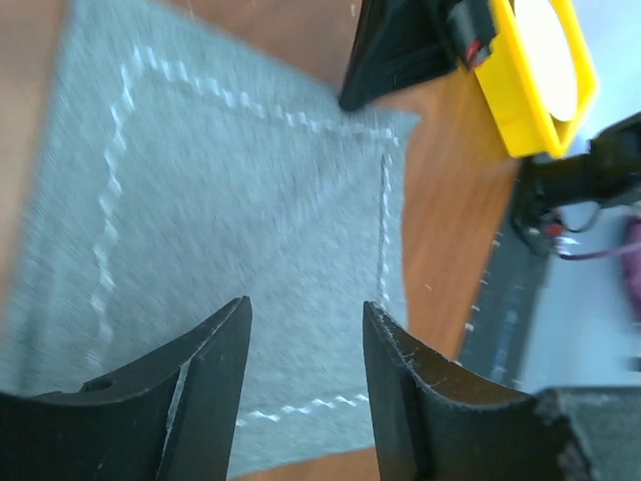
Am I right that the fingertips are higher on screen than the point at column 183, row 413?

yes

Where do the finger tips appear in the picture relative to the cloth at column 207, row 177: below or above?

below

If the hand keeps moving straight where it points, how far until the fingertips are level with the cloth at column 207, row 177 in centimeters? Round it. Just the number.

9

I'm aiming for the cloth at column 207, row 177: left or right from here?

left

